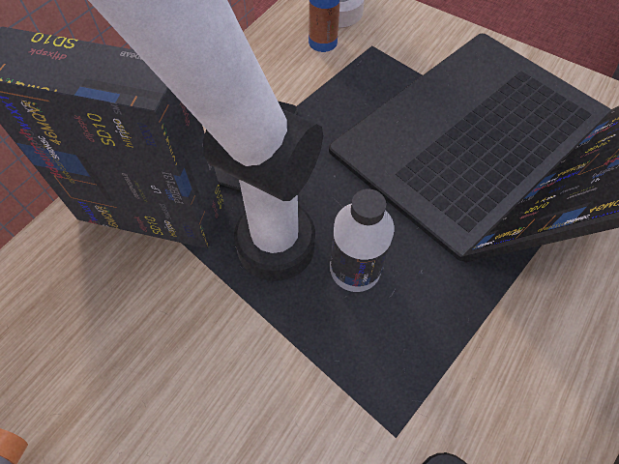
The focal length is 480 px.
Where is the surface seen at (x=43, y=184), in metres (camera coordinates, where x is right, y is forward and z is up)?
(-0.426, 0.765, 0.077)

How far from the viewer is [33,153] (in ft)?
1.473

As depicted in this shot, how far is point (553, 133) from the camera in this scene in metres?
0.613

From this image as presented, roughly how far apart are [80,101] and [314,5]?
394mm

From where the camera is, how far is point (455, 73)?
0.667 m

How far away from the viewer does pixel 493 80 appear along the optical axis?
661 millimetres

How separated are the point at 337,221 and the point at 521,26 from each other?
2183mm

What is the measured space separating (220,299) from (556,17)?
2.362 metres

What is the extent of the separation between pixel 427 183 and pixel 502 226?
0.340ft

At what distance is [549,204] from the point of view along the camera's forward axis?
0.472 meters

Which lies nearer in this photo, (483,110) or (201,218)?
(201,218)

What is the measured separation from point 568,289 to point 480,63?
343 millimetres

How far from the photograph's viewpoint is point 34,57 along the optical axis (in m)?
0.380

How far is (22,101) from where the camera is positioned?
15.03 inches

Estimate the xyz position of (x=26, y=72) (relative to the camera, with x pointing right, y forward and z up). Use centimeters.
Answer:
(-22.0, 37.2, 12.4)

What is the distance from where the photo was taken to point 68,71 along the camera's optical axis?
37.2cm

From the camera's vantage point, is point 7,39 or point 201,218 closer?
point 7,39

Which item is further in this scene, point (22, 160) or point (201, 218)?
point (22, 160)

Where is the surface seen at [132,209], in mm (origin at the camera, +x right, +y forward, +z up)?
(-185, 501, 24)

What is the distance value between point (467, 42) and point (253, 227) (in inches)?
18.16

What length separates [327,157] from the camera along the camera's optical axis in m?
0.609

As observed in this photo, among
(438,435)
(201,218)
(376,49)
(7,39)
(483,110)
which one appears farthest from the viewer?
(376,49)

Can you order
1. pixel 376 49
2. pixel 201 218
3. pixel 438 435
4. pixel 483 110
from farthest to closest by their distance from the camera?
1. pixel 376 49
2. pixel 483 110
3. pixel 201 218
4. pixel 438 435
